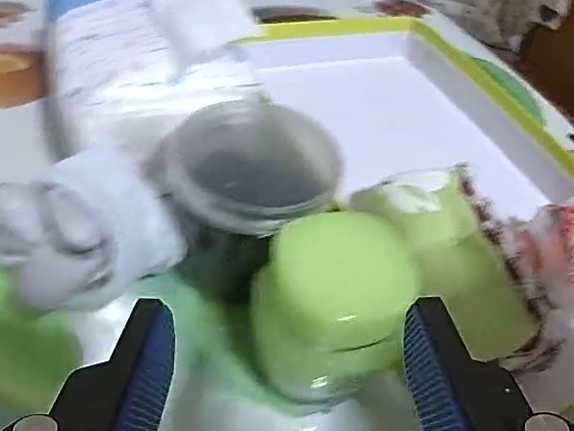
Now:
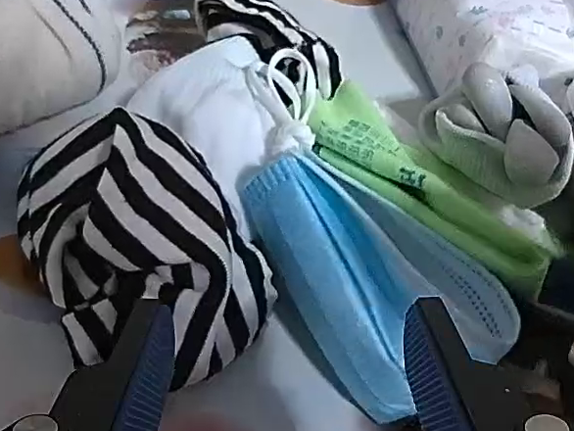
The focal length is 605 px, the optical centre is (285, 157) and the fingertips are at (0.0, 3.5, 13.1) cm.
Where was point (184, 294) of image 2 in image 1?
out of view
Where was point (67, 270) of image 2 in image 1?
out of view
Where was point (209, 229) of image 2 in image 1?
out of view
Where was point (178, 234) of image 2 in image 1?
out of view
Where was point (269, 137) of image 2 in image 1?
out of view
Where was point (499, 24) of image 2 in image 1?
[83, 105]
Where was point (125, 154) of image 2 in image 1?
out of view
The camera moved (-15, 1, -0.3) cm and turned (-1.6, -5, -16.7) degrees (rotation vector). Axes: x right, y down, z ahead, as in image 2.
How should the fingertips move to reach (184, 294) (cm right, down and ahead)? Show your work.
Same point in image 1: out of view, so can't triangulate
Estimated depth ≈ 14.5 cm
Right of the camera = (x − centre x) × depth ÷ focal length = (184 − 285) × 14.5 ÷ 605 = -2.4 cm
Down from the camera = (y − centre y) × depth ÷ focal length = (294 − 157) × 14.5 ÷ 605 = 3.3 cm
From the fingertips = (right, down, depth) − fingertips = (-2.4, 3.3, 14.5) − (0.0, 3.5, 13.1) = (-2.4, -0.2, 1.4) cm
Is that point where the fingertips would close? maybe
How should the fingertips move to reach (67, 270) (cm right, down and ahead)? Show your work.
Same point in image 1: out of view, so can't triangulate
Estimated depth ≈ 15.1 cm
Right of the camera ≈ -5.8 cm
Down from the camera ≈ 3.0 cm
From the fingertips = (right, down, depth) − fingertips = (-5.8, 3.0, 15.1) − (0.0, 3.5, 13.1) = (-5.8, -0.5, 2.0) cm
Is that point where the fingertips would close? no
